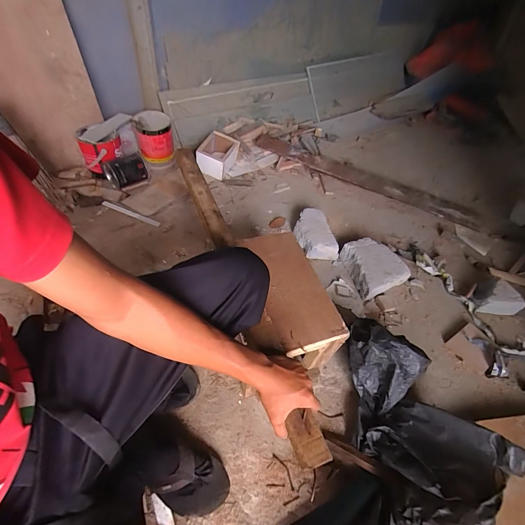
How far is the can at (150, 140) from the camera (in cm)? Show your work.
Opposite edges: (153, 110), (154, 164)
Real span ≈ 23.4 cm
Apparent span = √((154 − 153)² + (164 − 110)²) = 54 px
Focal length ≈ 290 px
Distance = focal length × real span / apparent span = 290 × 23.4 / 54 = 125.7 cm
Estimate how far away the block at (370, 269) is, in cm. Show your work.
Opposite edges: (352, 241), (384, 293)
Real span ≈ 20.9 cm
Apparent span = √((384 − 352)² + (293 − 241)²) = 61 px
Distance = focal length × real span / apparent span = 290 × 20.9 / 61 = 99.4 cm
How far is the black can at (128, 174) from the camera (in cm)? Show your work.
Opposite edges: (106, 178), (145, 165)
Real span ≈ 15.9 cm
Apparent span = √((145 − 106)² + (178 − 165)²) = 41 px
Distance = focal length × real span / apparent span = 290 × 15.9 / 41 = 112.5 cm
